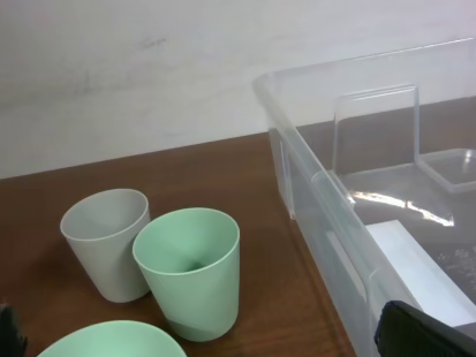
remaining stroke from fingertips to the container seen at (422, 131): 0.354 metres
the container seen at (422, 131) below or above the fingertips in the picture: above
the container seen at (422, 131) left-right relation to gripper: right
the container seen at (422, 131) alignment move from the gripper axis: right 0.258 metres, then down 0.058 metres
